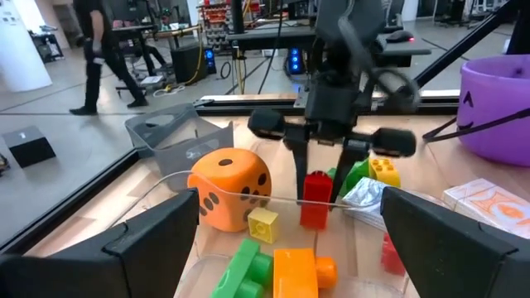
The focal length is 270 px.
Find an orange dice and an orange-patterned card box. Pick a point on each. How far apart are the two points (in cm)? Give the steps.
Orange dice: pixel (230, 170), depth: about 31.8 cm
Orange-patterned card box: pixel (477, 199), depth: about 32.5 cm
Difference across the image: about 30.3 cm
Depth difference = 32.5 - 31.8 = 0.7 cm
Distance = sqrt(difference across the image^2 + depth difference^2) = sqrt(30.3^2 + 0.7^2) = 30.3 cm
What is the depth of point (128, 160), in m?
0.511
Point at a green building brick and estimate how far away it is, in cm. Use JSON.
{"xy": [245, 281], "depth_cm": 24.1}
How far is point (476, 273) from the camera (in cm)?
6.4
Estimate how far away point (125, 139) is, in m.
2.797
